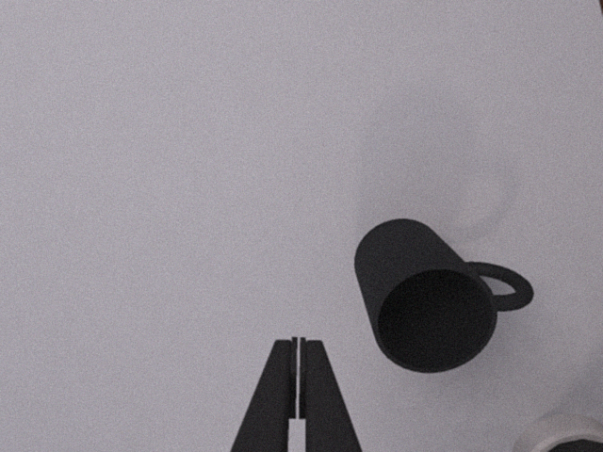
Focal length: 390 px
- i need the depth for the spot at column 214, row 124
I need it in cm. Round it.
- 27 centimeters.
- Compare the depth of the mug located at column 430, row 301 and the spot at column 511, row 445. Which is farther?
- The spot at column 511, row 445.
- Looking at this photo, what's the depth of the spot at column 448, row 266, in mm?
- 208 millimeters.
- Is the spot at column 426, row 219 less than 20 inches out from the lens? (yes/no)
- Yes.
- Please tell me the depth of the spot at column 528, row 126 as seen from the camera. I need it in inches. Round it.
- 11 inches.
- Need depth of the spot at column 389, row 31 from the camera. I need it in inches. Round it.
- 10 inches.
